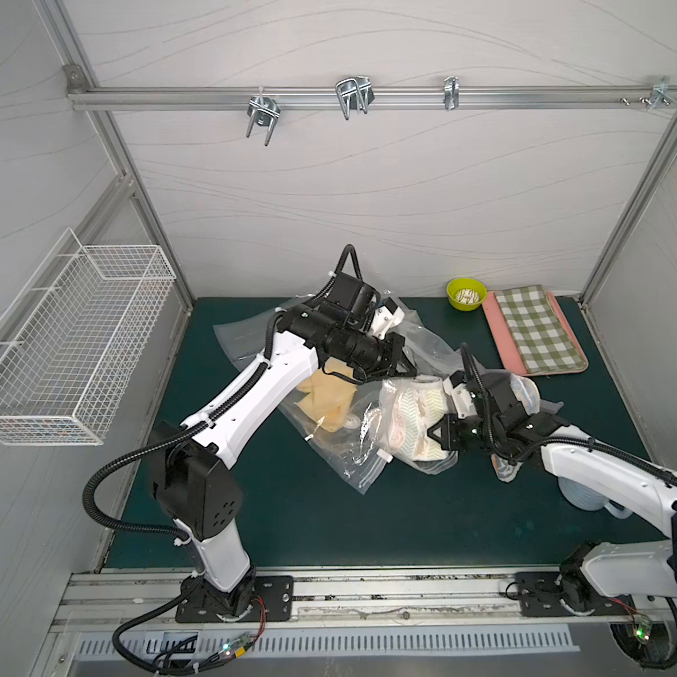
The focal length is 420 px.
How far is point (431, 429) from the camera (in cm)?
84.3
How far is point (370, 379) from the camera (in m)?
0.72
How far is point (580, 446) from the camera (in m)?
0.56
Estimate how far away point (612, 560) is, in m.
0.60
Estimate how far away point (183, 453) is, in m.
0.50
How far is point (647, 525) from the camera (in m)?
0.49
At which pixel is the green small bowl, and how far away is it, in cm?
(463, 294), 120.9 cm
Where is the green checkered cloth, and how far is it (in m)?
(545, 343), 1.128 m
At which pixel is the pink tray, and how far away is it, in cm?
(508, 351), 112.4 cm
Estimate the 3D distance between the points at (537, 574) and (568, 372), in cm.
48.9
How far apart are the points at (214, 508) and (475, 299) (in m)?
0.92
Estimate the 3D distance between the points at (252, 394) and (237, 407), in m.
0.02
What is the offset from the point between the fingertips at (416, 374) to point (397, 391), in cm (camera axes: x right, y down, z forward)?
-3.7, 2.5, -4.0
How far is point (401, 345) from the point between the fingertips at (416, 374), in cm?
9.6
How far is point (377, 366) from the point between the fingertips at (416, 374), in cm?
10.3
